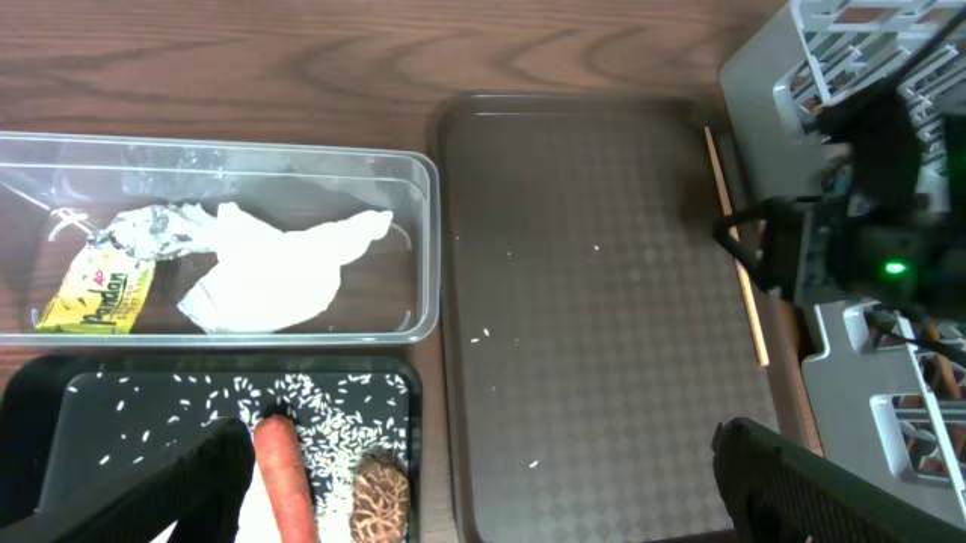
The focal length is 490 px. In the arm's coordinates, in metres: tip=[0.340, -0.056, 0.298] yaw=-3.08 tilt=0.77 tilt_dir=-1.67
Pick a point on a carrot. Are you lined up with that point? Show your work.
Carrot: at (276, 439)
Going straight down, the gripper lands at: (423, 430)
Error right in the image ~ -0.102 m
Error up in the image ~ -0.008 m
Image right, in the arm's axes = (cos(yaw), sin(yaw)) = (cos(-3.08), sin(-3.08)) = (-0.998, -0.062)
Image up, in the arm's axes = (-sin(yaw), cos(yaw)) = (0.062, -0.998)
Move = error right * image right + error up * image up = -0.102 * (-0.998, -0.062) + (-0.008) * (0.062, -0.998) = (0.101, 0.014) m
Goal = tip + move = (0.340, -0.056) + (0.101, 0.014) = (0.441, -0.042) m
Length of the move = sqrt(0.101**2 + 0.014**2) = 0.102 m
Lined up (within 0.02 m)? 0.102 >= 0.02, so no
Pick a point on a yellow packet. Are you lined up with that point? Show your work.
Yellow packet: at (95, 306)
Going straight down, the gripper lands at: (423, 430)
Error right in the image ~ -0.224 m
Error up in the image ~ 0.077 m
Image right, in the arm's axes = (cos(yaw), sin(yaw)) = (cos(-3.08), sin(-3.08)) = (-0.998, -0.062)
Image up, in the arm's axes = (-sin(yaw), cos(yaw)) = (0.062, -0.998)
Move = error right * image right + error up * image up = -0.224 * (-0.998, -0.062) + 0.077 * (0.062, -0.998) = (0.228, -0.063) m
Goal = tip + move = (0.340, -0.056) + (0.228, -0.063) = (0.568, -0.119) m
Length of the move = sqrt(0.228**2 + (-0.063)**2) = 0.237 m
Lined up (within 0.02 m)? 0.237 >= 0.02, so no
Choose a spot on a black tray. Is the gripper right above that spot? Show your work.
Black tray: at (68, 424)
Going straight down, the gripper lands at: (423, 430)
Error right in the image ~ -0.252 m
Error up in the image ~ 0.001 m
Image right, in the arm's axes = (cos(yaw), sin(yaw)) = (cos(-3.08), sin(-3.08)) = (-0.998, -0.062)
Image up, in the arm's axes = (-sin(yaw), cos(yaw)) = (0.062, -0.998)
Move = error right * image right + error up * image up = -0.252 * (-0.998, -0.062) + 0.001 * (0.062, -0.998) = (0.252, 0.015) m
Goal = tip + move = (0.340, -0.056) + (0.252, 0.015) = (0.592, -0.041) m
Length of the move = sqrt(0.252**2 + 0.015**2) = 0.252 m
Lined up (within 0.02 m)? 0.252 >= 0.02, so no
